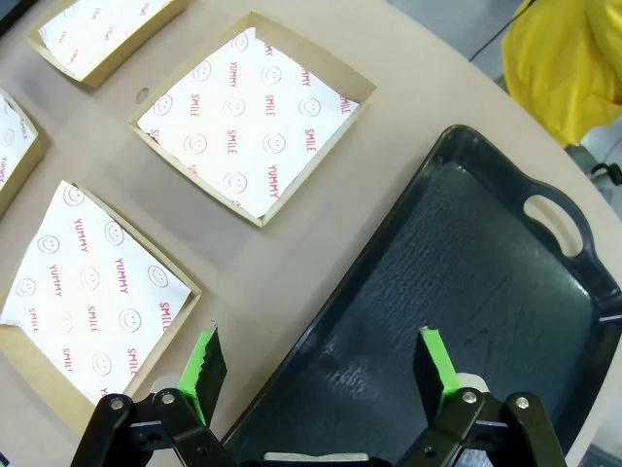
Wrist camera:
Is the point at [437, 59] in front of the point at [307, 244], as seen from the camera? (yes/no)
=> no
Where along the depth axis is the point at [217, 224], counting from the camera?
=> Roughly 0.254 metres.
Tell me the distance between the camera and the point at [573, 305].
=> Roughly 0.282 metres from the viewpoint.
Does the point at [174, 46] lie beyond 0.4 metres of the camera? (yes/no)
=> no
